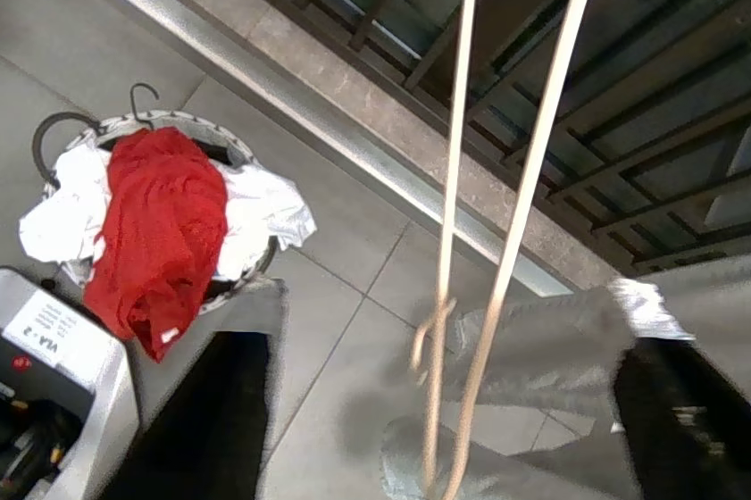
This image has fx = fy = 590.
The red garment — how wide is it in reality?
approx. 194 mm

